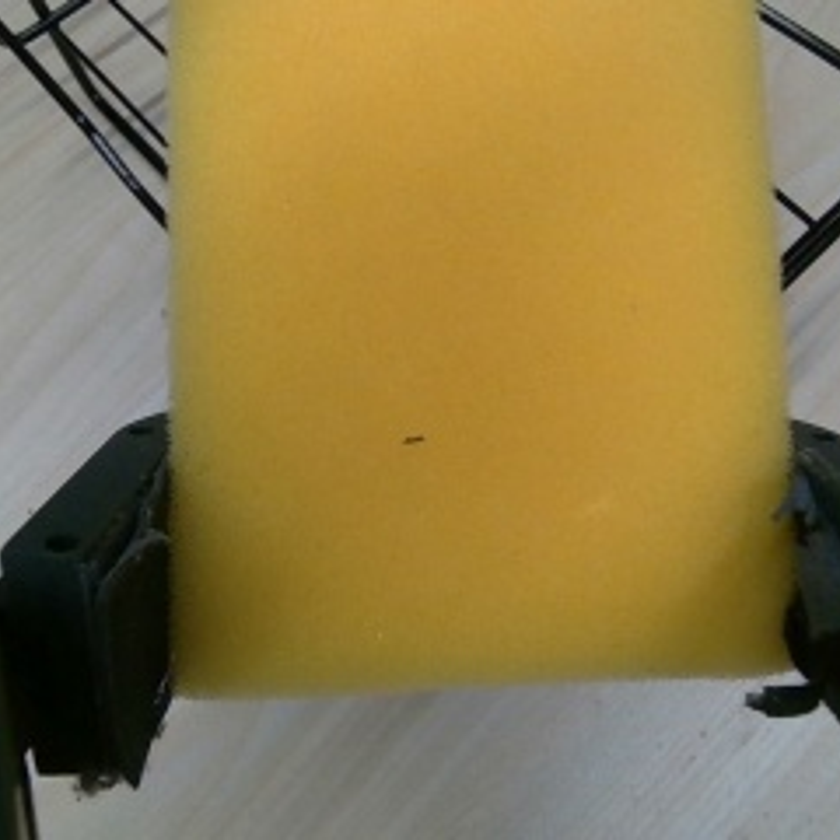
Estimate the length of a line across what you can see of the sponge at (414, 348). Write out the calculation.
Real span: about 6.6 cm
Opposite edges: (173, 348), (782, 348)
Span in pixels = 782 - 173 = 609 px
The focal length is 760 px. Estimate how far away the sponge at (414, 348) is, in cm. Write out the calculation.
Distance from the camera = focal length * real span / span in pixels = 760 * 6.6 / 609 = 8.2 cm
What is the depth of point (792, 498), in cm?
8.3
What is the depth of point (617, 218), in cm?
8.1
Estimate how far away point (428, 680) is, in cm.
7.8
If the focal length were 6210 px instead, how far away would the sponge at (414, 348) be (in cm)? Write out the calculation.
Distance from the camera = focal length * real span / span in pixels = 6210 * 6.6 / 609 = 67.3 cm
